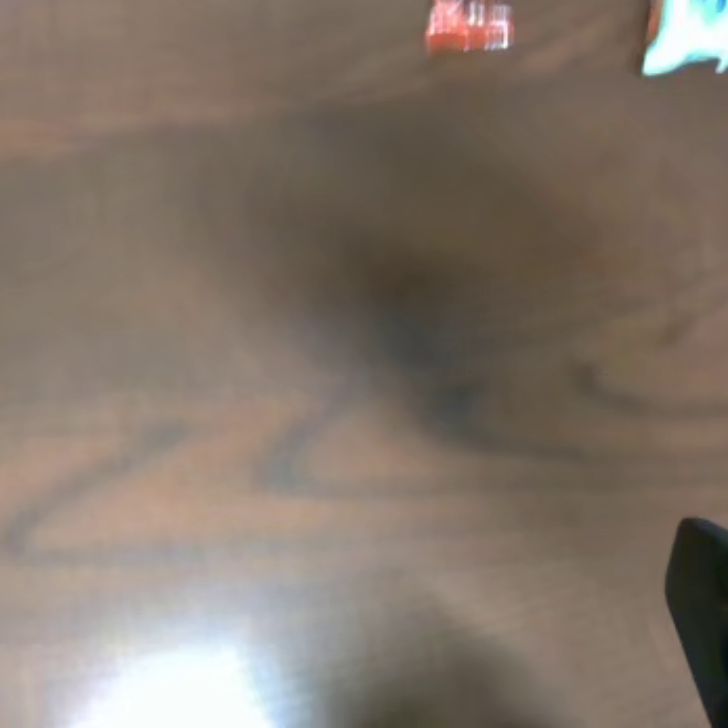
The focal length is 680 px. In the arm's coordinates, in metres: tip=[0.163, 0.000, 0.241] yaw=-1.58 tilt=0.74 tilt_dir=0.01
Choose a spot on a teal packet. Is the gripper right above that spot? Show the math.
Teal packet: at (724, 15)
Where the gripper would land: (317, 575)
Offset right in the image: about 0.223 m
Offset up in the image: about 0.291 m
Image right, in the arm's axes = (cos(yaw), sin(yaw)) = (cos(-1.58), sin(-1.58)) = (-0.009, -1.000)
Image up, in the arm's axes = (-sin(yaw), cos(yaw)) = (1.000, -0.009)
Move = offset right * image right + offset up * image up = 0.223 * (-0.009, -1.000) + 0.291 * (1.000, -0.009) = (0.289, -0.226) m
Target = tip + move = (0.163, 0.000) + (0.289, -0.226) = (0.452, -0.226) m
Distance to move = sqrt(0.289^2 + (-0.226)^2) = 0.367 m
Lined up (within 0.02 m)? 0.367 >= 0.02, so no
